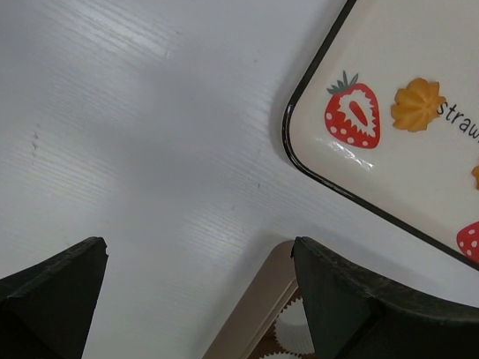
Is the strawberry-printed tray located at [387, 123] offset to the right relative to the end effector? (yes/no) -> yes
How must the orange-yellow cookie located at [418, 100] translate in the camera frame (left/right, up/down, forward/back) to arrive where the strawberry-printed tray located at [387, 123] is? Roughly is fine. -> left by 2 cm, down by 2 cm, forward by 1 cm
